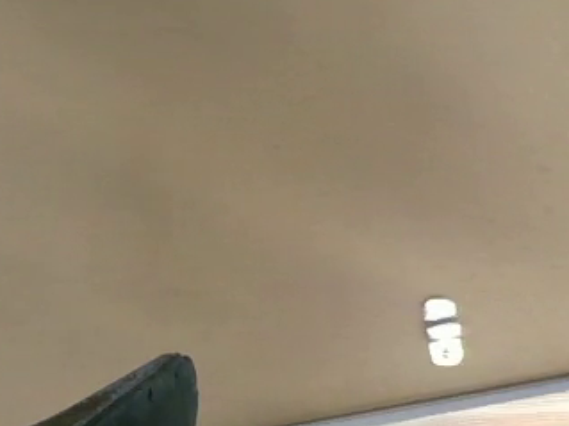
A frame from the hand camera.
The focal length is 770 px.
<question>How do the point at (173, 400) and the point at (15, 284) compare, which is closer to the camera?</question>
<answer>The point at (173, 400).</answer>
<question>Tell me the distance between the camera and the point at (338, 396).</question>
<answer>24.4 cm.</answer>
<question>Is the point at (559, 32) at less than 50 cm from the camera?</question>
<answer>Yes.</answer>
